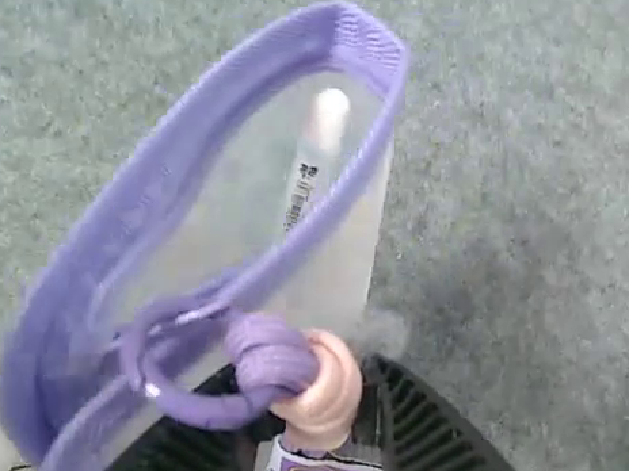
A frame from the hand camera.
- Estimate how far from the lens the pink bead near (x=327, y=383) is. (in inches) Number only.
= 4.1
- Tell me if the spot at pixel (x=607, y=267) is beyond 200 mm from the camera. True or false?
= true
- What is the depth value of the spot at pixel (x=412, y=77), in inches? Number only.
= 14.4
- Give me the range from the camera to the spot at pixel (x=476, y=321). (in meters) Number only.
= 0.323
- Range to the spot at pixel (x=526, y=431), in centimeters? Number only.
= 30.6
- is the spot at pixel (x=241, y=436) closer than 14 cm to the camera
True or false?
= true
